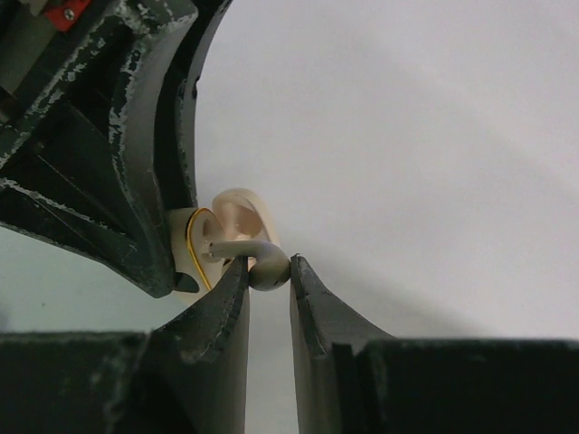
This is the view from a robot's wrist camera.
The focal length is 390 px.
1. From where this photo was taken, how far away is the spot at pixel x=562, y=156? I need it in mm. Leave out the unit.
492
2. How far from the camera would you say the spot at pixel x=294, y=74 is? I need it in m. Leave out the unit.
0.600
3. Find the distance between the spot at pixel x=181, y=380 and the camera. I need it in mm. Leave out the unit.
44
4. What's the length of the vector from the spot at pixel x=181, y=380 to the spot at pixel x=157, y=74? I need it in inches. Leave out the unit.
3.2
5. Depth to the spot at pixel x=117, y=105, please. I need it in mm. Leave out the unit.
96
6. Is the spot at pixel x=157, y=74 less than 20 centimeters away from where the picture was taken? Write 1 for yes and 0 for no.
1
